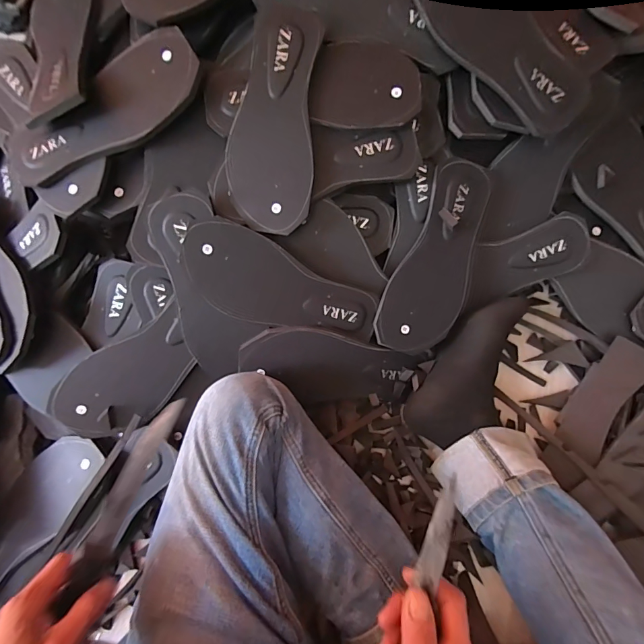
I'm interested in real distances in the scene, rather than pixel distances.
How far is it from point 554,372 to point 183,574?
51.3 centimetres

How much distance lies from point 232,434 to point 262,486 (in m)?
0.060

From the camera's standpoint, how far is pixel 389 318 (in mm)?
484

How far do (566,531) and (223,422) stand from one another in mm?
369

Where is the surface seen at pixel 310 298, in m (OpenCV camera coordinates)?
(-0.014, -0.029, 0.473)

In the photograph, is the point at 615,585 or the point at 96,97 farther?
the point at 96,97

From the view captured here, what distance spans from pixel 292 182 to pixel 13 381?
0.422 metres

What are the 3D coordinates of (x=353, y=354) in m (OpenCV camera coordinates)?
(0.041, 0.042, 0.492)

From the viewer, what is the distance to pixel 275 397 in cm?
42.0

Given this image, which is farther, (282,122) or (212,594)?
(282,122)

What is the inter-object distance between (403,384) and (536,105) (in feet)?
1.210

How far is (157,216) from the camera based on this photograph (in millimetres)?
434

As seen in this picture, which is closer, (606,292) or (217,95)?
(217,95)

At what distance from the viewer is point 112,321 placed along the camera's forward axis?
1.661 ft

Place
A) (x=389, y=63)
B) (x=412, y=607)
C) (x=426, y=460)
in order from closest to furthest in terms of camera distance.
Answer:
1. (x=412, y=607)
2. (x=389, y=63)
3. (x=426, y=460)

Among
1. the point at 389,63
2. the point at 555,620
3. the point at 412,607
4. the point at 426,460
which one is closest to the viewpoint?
the point at 412,607

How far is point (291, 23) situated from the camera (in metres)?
0.426

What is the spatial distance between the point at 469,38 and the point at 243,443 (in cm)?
51.8

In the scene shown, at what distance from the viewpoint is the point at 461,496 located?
443 mm

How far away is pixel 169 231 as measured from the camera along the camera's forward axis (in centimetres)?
43.8

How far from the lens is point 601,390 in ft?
1.571

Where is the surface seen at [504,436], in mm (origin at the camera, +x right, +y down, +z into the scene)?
(215, 134, 447)

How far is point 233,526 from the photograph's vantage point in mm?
370
